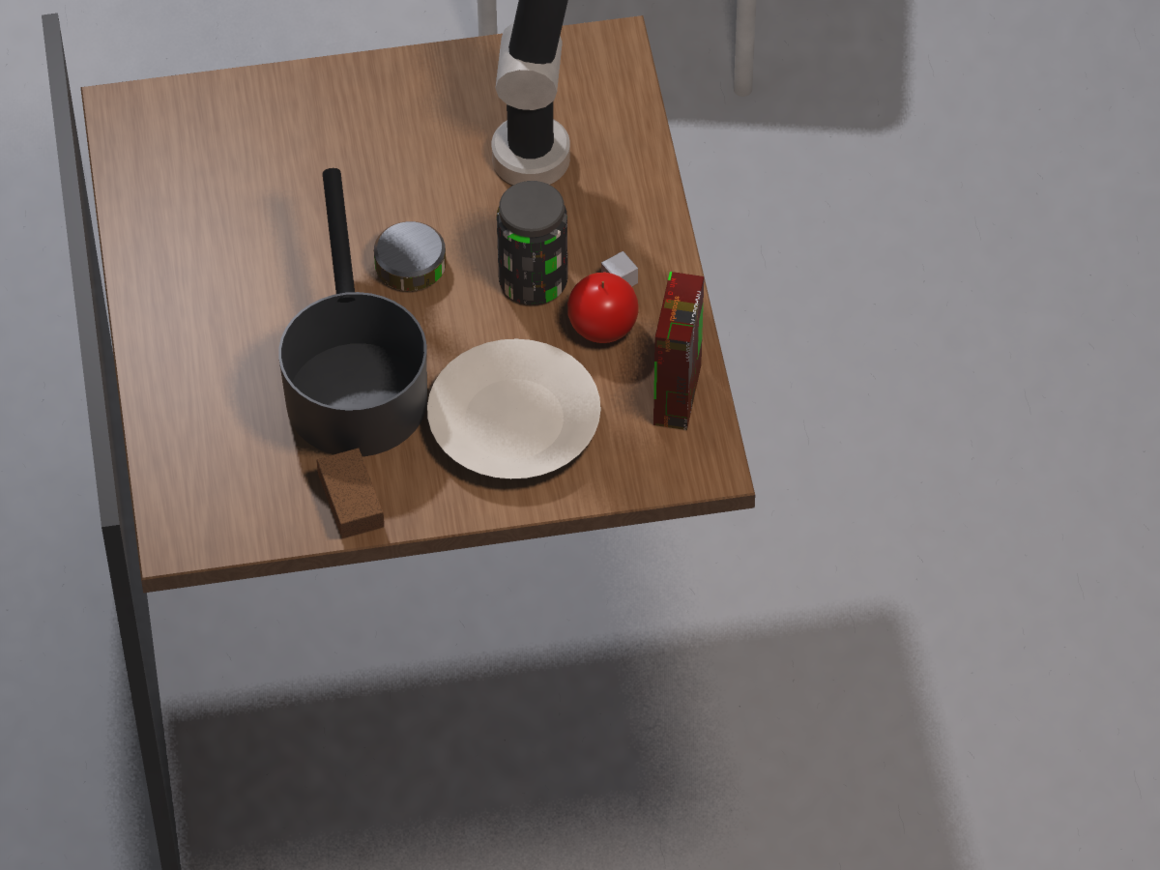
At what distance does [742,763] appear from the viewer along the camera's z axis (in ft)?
17.560

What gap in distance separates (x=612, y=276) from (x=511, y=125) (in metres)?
0.251

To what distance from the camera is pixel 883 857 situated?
207.36 inches

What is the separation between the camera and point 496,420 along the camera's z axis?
4690mm

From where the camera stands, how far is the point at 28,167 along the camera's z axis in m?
5.958

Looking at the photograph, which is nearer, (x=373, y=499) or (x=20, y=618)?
(x=373, y=499)

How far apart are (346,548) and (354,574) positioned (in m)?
0.944

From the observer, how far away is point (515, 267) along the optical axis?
4737mm

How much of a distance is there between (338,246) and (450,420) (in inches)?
9.59

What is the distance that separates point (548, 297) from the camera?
478.3 cm

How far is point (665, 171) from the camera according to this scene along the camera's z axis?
16.120 ft

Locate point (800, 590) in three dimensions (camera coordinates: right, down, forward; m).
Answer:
(0.301, 0.211, 5.513)

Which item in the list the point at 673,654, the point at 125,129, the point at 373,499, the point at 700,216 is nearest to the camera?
the point at 373,499

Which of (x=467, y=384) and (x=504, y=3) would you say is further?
(x=504, y=3)

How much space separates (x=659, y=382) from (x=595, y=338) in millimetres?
139

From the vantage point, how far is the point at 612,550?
218.61 inches

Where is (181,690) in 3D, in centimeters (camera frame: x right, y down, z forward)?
(-53.4, 34.3, 542.3)
